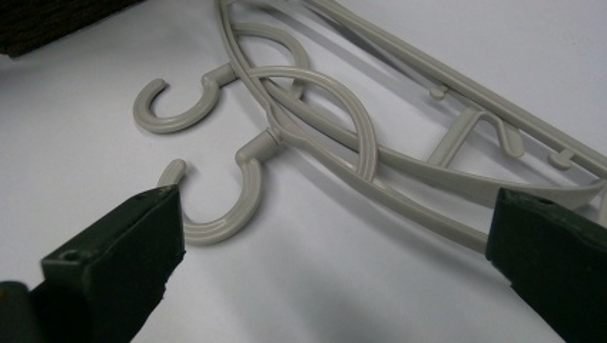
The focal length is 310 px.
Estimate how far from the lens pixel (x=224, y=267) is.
16 cm

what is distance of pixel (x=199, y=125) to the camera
22 cm

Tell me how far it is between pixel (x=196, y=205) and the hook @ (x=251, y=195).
3 cm

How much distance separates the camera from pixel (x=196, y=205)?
18 cm

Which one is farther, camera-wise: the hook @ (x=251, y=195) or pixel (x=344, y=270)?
The hook @ (x=251, y=195)

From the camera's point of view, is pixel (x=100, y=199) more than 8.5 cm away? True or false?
True

